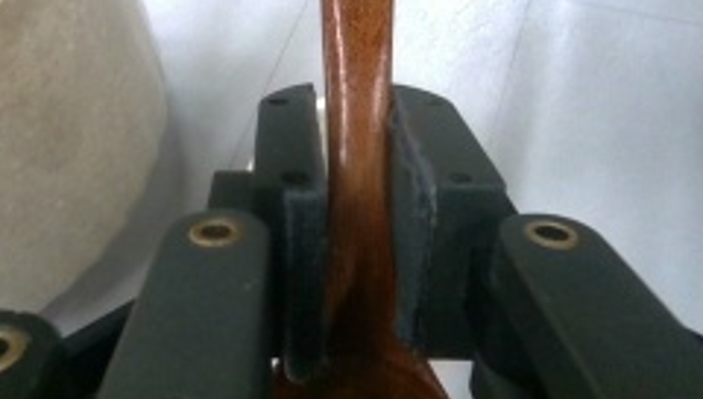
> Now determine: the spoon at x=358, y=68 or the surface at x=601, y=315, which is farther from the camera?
The spoon at x=358, y=68 is the farther one.
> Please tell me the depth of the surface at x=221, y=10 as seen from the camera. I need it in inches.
Depth: 11.1 inches.
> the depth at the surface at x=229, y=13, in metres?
It's about 0.280 metres away.
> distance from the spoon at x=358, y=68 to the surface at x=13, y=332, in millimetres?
I'd say 60 millimetres.
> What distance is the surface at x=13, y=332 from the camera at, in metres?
Its depth is about 0.065 metres.
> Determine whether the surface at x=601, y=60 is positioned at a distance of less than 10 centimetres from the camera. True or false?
false
